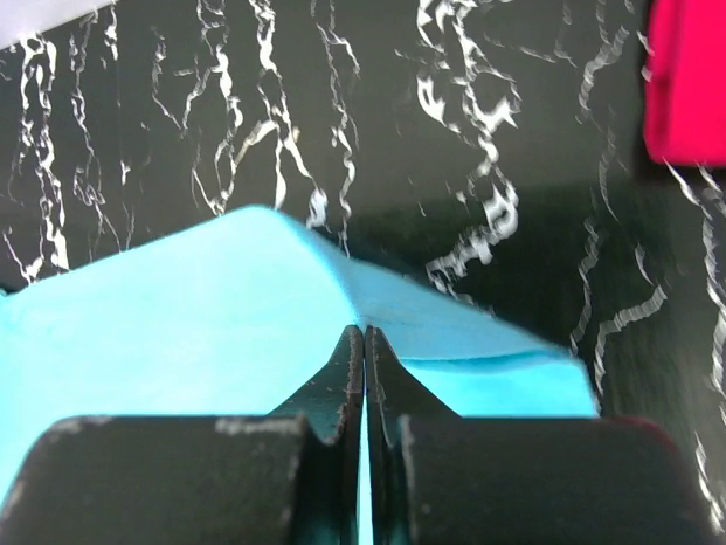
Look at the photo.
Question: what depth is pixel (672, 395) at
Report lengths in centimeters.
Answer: 20.6 cm

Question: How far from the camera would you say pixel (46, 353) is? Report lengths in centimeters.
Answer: 34.4 cm

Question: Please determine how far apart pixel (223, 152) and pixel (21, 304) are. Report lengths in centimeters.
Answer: 21.0 cm

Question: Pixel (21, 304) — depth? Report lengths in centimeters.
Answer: 35.5 cm

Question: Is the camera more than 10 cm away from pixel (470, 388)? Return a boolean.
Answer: True

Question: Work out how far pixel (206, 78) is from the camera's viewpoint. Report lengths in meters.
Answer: 0.310 m

